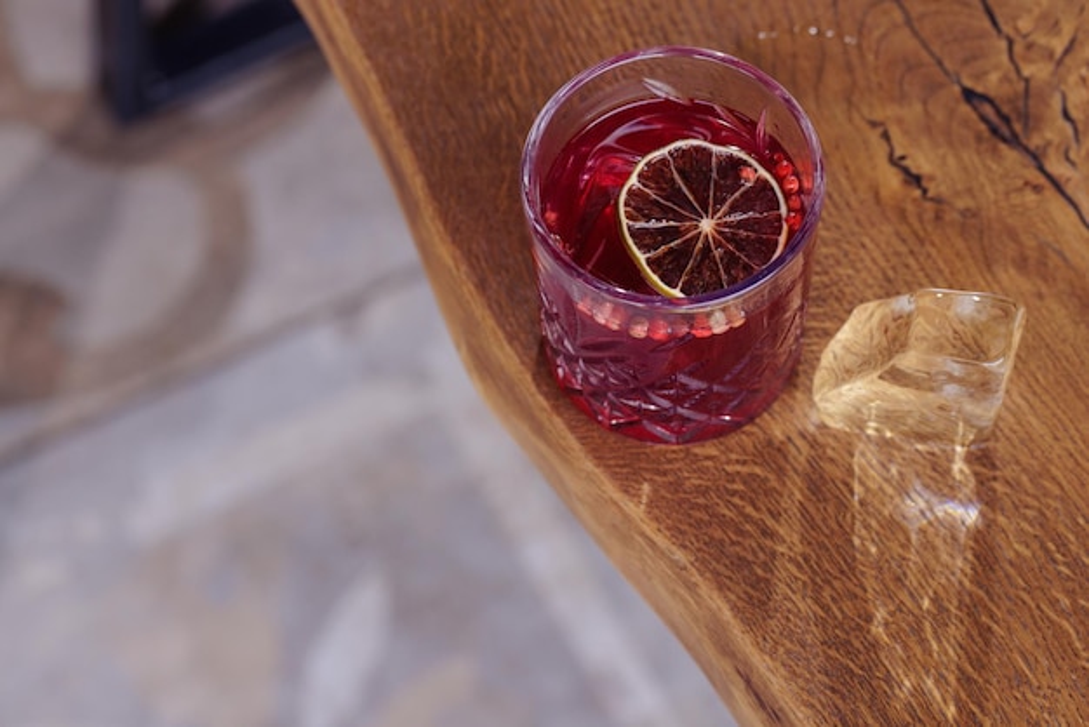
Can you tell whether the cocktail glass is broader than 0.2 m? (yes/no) No
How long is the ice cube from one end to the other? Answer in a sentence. The length of the ice cube is about 0.062 m.
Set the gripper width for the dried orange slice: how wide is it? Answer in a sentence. The dried orange slice measures 0.046 m across.
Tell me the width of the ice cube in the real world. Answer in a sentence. The width of the ice cube is 0.043 m.
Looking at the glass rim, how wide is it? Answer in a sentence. The true width of the glass rim is 0.082 m.
